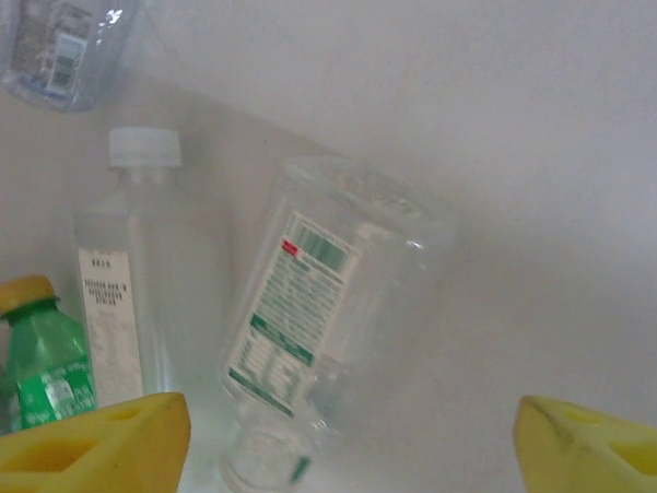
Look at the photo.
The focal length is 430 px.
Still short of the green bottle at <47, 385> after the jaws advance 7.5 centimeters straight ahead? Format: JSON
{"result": true}
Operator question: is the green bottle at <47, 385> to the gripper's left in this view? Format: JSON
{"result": true}
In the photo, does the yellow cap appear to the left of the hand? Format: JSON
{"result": true}
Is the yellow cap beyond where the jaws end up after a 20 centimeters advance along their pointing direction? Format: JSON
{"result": false}
